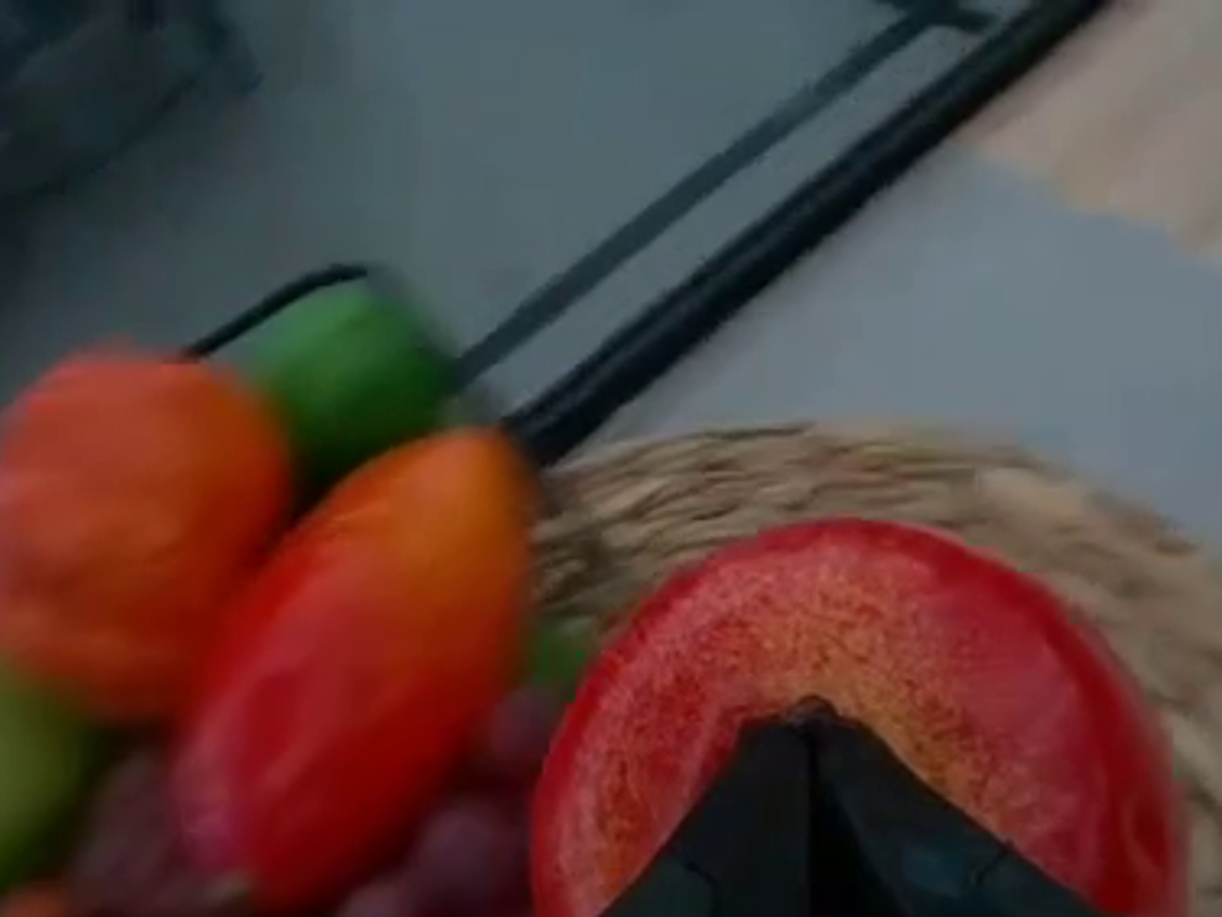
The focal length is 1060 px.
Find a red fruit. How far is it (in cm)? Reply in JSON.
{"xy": [362, 664], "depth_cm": 20.3}
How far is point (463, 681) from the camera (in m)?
0.211
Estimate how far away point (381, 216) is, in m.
1.969
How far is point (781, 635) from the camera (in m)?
0.126
